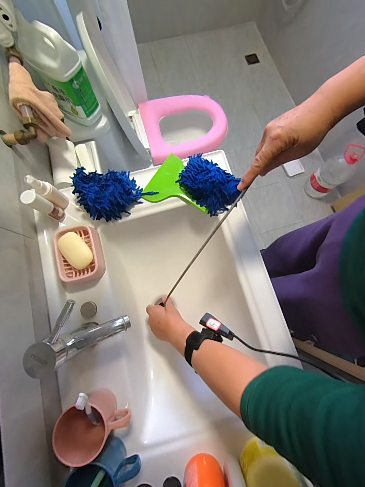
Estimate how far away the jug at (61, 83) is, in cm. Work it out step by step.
Edges: (25, 21), (98, 133)
Physical span ≈ 38.0 cm
Span in pixels = √((98 − 25)² + (133 − 21)²) = 134 px
Focal length ≈ 210 px
Depth = focal length × physical span ÷ span in pixels = 210 × 38.0 ÷ 134 = 59.6 cm
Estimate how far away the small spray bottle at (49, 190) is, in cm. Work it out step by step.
Edges: (24, 177), (68, 204)
Physical span ≈ 11.3 cm
Span in pixels = √((68 − 24)² + (204 − 177)²) = 52 px
Depth = focal length × physical span ÷ span in pixels = 210 × 11.3 ÷ 52 = 45.6 cm
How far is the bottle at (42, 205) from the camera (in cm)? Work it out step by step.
Edges: (21, 193), (65, 217)
Physical span ≈ 10.8 cm
Span in pixels = √((65 − 21)² + (217 − 193)²) = 50 px
Depth = focal length × physical span ÷ span in pixels = 210 × 10.8 ÷ 50 = 45.4 cm
